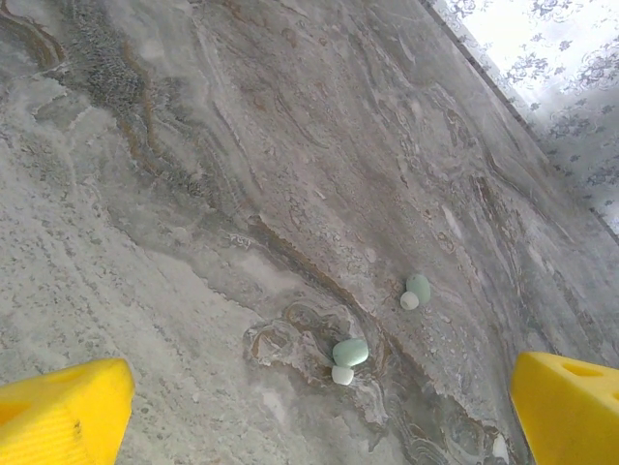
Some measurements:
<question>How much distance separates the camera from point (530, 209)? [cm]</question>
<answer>Roughly 44.9 cm.</answer>
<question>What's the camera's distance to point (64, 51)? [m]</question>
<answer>Looks like 0.174 m.</answer>
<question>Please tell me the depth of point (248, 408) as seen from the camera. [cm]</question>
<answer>That's 17.7 cm.</answer>
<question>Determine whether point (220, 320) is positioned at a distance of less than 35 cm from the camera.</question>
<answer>yes</answer>
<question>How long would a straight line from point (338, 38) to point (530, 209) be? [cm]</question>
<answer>Around 30.4 cm, point to point.</answer>
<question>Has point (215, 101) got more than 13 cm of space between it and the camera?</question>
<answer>yes</answer>
